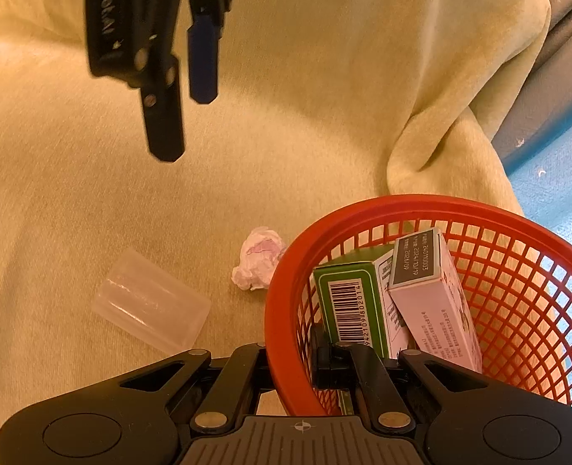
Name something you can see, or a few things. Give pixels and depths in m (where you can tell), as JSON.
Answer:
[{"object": "red basket", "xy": [512, 224], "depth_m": 0.139}, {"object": "pale box", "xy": [432, 300]}, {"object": "green box", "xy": [344, 300]}]

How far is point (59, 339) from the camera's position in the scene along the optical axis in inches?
6.07

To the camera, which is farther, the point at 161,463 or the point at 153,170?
the point at 153,170

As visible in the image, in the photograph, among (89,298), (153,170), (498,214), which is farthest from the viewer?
(153,170)

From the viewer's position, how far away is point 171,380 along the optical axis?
0.068 meters

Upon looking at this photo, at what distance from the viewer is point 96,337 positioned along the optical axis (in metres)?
0.167

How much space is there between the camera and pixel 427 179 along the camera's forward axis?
344 millimetres

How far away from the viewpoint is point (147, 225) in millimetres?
218

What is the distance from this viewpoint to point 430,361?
75 millimetres

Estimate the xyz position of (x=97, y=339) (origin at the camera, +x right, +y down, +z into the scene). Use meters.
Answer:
(-0.123, 0.066, 0.167)

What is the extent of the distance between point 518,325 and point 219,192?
0.249 meters

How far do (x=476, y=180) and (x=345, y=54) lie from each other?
20.1 cm

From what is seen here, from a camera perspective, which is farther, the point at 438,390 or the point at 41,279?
the point at 41,279

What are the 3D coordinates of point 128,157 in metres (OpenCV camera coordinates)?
(-0.135, -0.066, 0.240)

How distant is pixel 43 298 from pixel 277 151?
0.252m

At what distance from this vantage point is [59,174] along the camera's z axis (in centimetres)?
20.2

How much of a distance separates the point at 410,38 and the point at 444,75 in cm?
6.1

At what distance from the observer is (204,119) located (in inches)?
11.73
